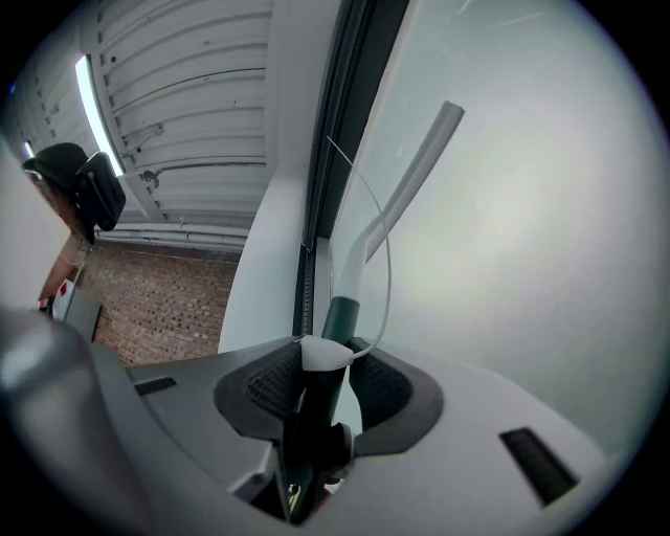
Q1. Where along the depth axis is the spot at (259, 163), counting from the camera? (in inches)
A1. I'd say 49.4 inches.

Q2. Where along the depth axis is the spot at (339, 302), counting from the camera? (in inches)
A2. I'd say 4.0 inches.

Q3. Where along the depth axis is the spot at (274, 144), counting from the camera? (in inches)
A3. I'd say 38.0 inches.

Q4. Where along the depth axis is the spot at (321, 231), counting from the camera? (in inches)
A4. I'd say 23.9 inches.

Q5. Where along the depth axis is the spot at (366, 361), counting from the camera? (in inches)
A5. I'd say 3.0 inches.

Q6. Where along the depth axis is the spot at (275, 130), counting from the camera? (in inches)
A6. I'd say 34.4 inches.

